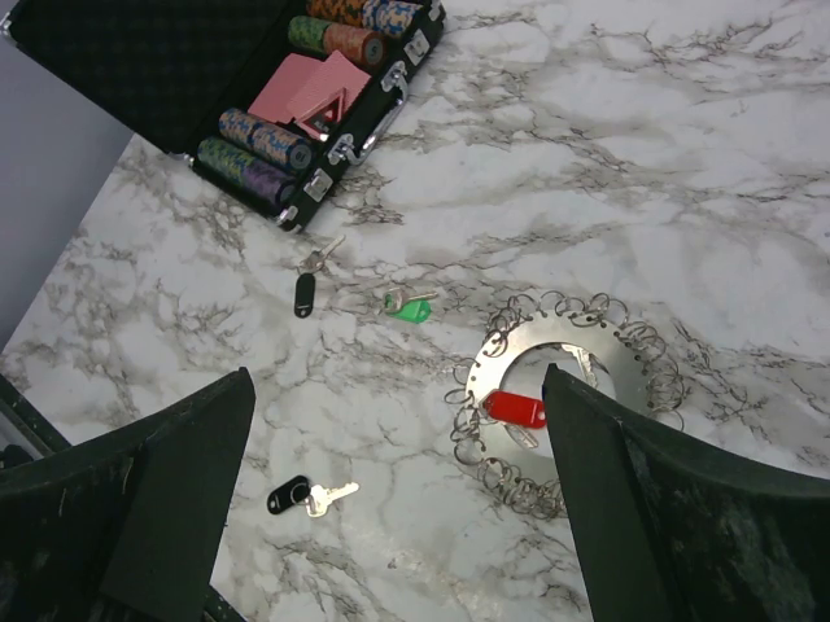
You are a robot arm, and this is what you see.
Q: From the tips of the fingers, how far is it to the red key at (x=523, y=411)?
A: The gap between the jaw tips and the red key at (x=523, y=411) is about 9.9 inches.
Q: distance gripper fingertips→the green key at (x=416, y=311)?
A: The green key at (x=416, y=311) lies roughly 12.1 inches from the fingertips.
